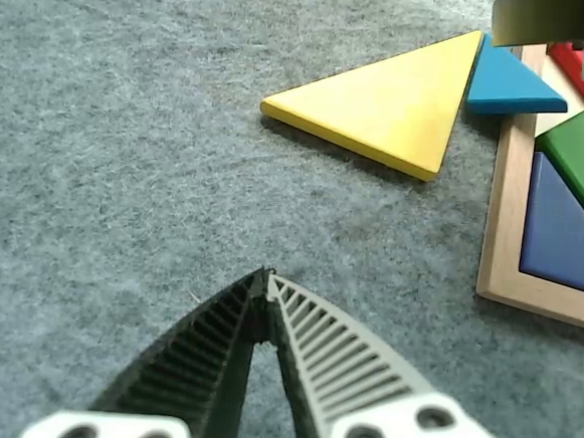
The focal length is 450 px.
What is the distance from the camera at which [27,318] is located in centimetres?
14.2

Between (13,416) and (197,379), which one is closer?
(197,379)

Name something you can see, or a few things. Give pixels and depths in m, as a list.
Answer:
- big yellow triangle (388, 99): 0.166 m
- small blue triangle (509, 80): 0.169 m

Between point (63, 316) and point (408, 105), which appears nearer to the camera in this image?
point (63, 316)

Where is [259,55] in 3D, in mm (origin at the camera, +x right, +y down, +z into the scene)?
(-13, -64, 176)

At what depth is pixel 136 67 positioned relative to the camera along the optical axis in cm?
16.9

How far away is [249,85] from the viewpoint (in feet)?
0.566

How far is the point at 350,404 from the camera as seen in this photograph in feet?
0.268

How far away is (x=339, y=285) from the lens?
15.5 cm

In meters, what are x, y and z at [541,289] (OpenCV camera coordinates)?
(0.084, 0.024, 0.154)

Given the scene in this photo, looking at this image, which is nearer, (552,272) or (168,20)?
(552,272)

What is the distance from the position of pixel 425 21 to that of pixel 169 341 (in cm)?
16.4

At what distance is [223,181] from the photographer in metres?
0.161

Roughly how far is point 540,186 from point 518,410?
77 millimetres

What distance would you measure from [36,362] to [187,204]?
66 millimetres

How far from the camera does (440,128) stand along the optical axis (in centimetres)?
16.5

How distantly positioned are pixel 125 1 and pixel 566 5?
0.152 m

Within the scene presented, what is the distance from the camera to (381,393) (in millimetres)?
84
